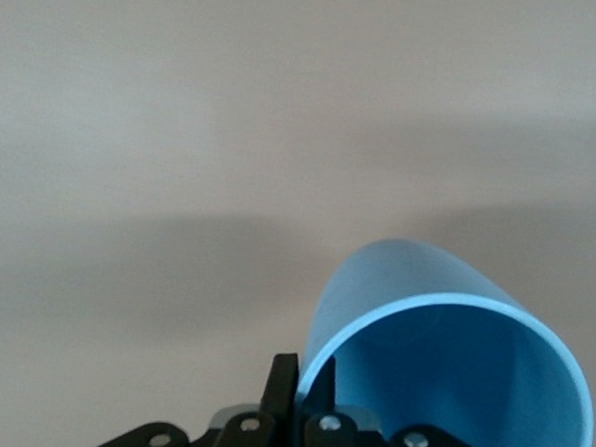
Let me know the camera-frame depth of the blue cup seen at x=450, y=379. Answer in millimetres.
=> 202 millimetres
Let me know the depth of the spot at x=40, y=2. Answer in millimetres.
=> 300 millimetres
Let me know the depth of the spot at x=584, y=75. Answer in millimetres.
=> 305 millimetres
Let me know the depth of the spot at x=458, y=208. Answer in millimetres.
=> 320 millimetres
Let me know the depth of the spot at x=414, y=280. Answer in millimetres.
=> 148 millimetres
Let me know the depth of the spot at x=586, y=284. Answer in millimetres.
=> 329 millimetres
